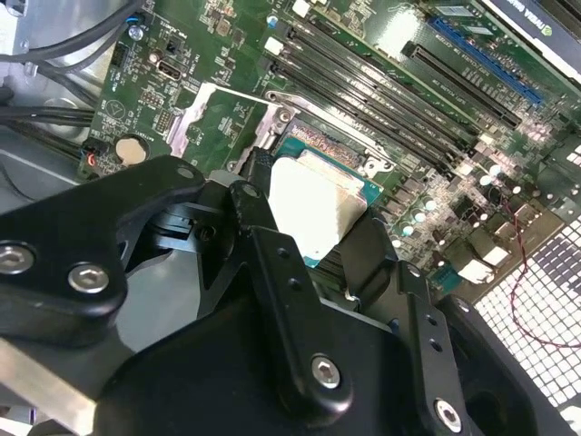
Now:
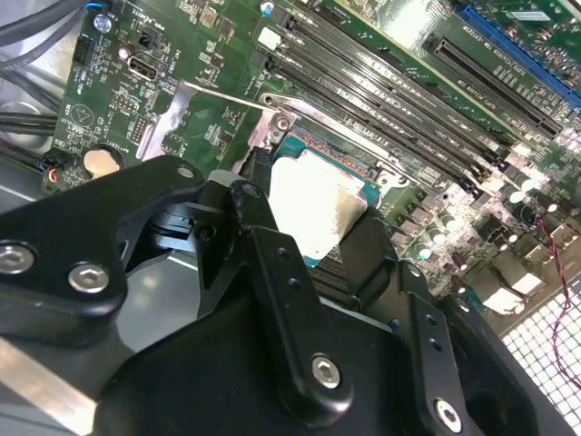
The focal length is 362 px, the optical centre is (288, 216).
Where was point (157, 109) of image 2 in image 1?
[179, 104]
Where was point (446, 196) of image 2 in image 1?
[425, 180]
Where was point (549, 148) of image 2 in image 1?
[513, 138]
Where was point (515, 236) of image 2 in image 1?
[485, 215]
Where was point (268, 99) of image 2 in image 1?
[272, 96]
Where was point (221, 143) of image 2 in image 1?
[232, 133]
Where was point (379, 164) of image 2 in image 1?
[366, 152]
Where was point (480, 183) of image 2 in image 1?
[454, 168]
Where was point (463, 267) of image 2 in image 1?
[441, 242]
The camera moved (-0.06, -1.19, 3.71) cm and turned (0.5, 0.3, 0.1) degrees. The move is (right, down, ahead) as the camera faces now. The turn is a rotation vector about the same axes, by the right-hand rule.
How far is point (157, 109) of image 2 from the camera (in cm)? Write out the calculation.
In image 1: (179, 104)
Lens distortion: small
With the camera's turn undone = (179, 104) rotated by (-0.5, -0.3, -0.1) degrees = (177, 107)
Disparity in x = 177 - 157 = 20 px
Pixels from centre = 177 - 288 = -111 px
Depth = (focal length · move right - pixels from centre · move ahead) / disparity = (362 · (-0.06) - (-111) · 3.71) / 20 = (-21.72 - (-411.81)) / 20 = 390.09 / 20 = 19.5 cm
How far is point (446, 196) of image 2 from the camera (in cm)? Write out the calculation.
In image 1: (425, 180)
Lens distortion: small
With the camera's turn undone = (425, 180) rotated by (-0.5, -0.3, -0.1) degrees = (423, 183)
Disparity in x = 423 - 446 = -23 px
Pixels from centre = 423 - 288 = 135 px
Depth = (focal length · move right - pixels from centre · move ahead) / disparity = (362 · (-0.06) - 135 · 3.71) / (-23) = (-21.72 - 500.85) / (-23) = -522.57 / (-23) = 22.7 cm
